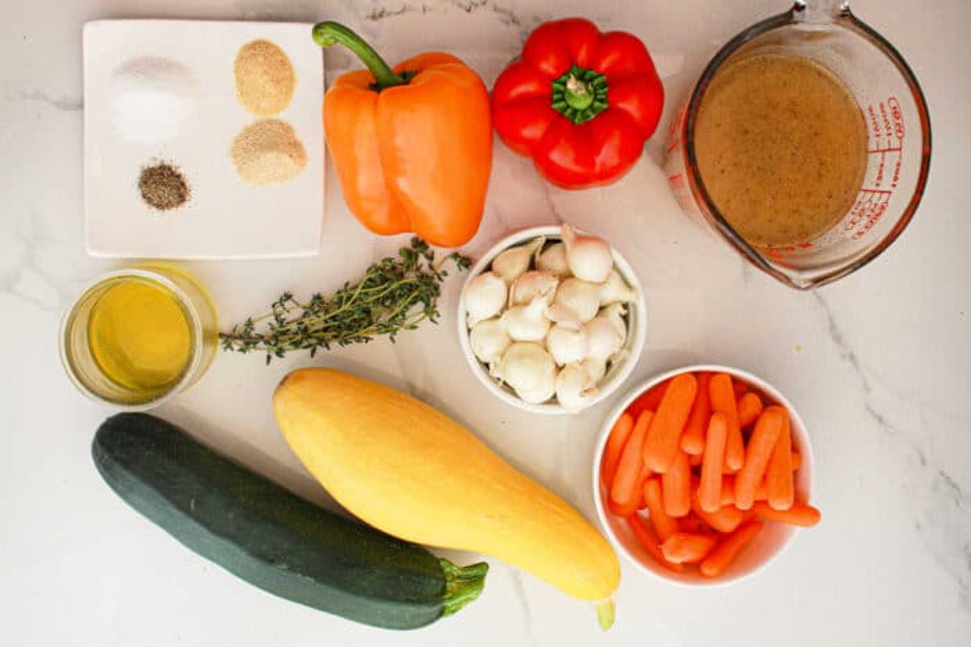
(1) From where this photo was taken, how far away is the white square plate (meters)? Format: JSON
Solution: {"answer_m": 0.58}
(2) Given 0.4m, is the white bowl of carrots at [703, 475] nearer the camera than that? Format: JSON
Solution: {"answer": false}
(3) Has the green zucchini got more than 0.28m of space between it and the camera? Format: JSON
Solution: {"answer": true}
(4) Determine whether the yellow squash is positioned at a distance of less than 0.4m from the camera. Format: JSON
Solution: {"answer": false}
